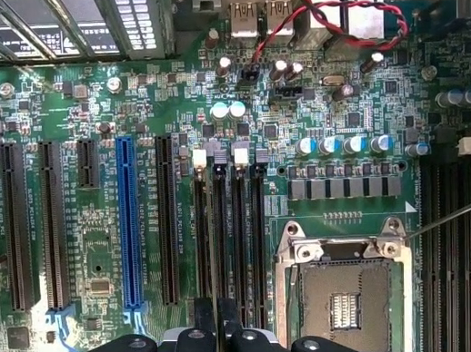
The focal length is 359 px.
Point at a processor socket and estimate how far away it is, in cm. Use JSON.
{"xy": [346, 301], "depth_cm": 19.8}
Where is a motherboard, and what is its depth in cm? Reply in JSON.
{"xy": [100, 287], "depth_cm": 19.9}
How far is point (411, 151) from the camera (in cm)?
19.3
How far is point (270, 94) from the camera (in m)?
0.19
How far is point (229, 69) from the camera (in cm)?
19.1
